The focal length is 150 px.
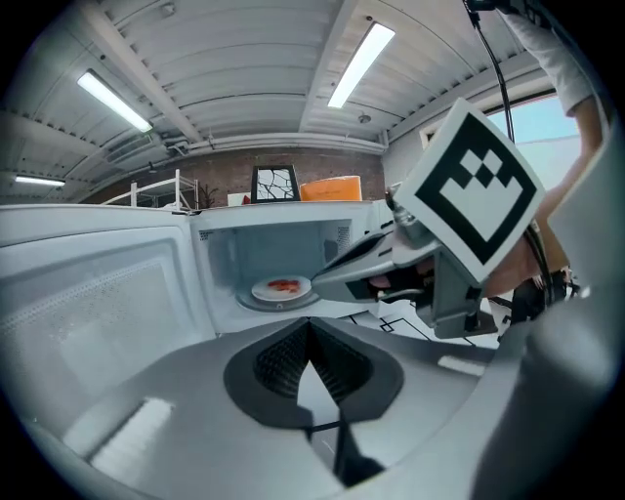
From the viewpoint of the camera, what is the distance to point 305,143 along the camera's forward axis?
2246 mm

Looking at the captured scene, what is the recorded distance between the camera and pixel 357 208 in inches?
10.30

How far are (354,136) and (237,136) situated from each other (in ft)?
7.313

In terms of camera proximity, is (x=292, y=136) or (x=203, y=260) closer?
(x=203, y=260)

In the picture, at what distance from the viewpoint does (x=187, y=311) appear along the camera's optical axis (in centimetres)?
17.1

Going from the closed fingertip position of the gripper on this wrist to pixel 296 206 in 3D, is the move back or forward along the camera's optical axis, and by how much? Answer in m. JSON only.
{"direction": "forward", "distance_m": 0.129}

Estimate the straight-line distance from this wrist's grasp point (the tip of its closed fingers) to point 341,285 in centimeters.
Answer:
3.3

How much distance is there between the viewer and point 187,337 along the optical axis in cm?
15.8

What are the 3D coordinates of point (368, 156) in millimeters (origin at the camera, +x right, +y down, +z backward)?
(1234, -1984, -2763)

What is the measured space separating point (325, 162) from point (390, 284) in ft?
9.902

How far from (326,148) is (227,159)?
186.8cm

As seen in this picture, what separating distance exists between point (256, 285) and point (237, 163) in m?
2.705

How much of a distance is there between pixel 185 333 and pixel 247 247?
0.338m

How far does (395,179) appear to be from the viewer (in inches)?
102.55

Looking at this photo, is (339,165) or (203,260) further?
(339,165)

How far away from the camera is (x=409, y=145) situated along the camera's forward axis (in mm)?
2046

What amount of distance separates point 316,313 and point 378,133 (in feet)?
11.569

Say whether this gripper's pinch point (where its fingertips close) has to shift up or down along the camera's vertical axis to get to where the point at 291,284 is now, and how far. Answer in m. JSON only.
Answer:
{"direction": "down", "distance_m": 0.045}

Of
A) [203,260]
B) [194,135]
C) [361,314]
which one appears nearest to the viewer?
[203,260]

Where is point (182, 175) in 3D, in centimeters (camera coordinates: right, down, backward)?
(-230.7, -130.9, -196.1)

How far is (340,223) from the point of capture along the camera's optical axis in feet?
1.068

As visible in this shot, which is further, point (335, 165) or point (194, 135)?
point (335, 165)

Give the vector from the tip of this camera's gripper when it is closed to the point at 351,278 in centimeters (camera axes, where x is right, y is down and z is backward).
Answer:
(2.5, -2.8, -0.8)

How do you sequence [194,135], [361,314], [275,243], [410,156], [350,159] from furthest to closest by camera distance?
[350,159]
[410,156]
[194,135]
[275,243]
[361,314]

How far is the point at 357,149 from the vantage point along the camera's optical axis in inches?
100.43

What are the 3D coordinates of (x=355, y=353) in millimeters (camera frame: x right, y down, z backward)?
(22, 53, -63)

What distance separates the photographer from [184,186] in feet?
5.748
